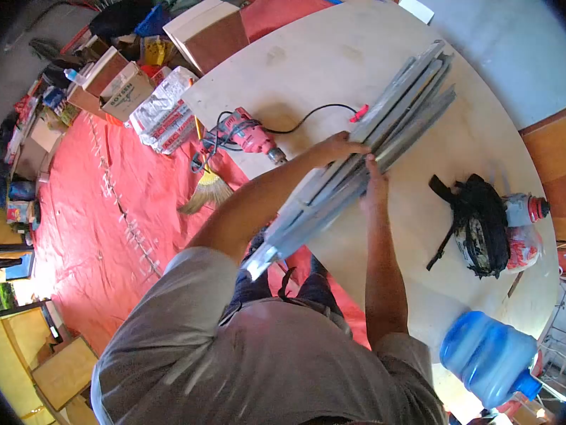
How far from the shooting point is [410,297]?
576 millimetres

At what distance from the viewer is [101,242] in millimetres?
1445

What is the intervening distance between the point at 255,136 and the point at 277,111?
0.426 ft

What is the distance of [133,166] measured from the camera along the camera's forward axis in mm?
1501

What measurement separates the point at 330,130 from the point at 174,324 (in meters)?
0.621

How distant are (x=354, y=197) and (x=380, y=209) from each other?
0.274ft

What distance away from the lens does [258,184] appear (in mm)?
362

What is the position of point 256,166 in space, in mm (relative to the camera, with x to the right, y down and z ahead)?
(-78, -135, 624)

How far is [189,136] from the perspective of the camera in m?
1.435

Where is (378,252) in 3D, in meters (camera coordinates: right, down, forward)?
(0.202, 0.084, 0.424)

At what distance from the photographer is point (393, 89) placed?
0.463 meters

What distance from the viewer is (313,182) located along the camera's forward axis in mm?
508

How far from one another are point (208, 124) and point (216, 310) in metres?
0.610

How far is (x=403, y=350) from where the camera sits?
0.259 meters

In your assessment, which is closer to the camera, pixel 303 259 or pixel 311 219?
pixel 311 219

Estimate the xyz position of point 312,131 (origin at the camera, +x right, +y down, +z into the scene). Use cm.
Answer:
(9.0, -24.5, 62.3)

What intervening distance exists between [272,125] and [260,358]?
0.592 metres

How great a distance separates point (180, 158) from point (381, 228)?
4.853ft

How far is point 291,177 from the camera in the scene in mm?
411
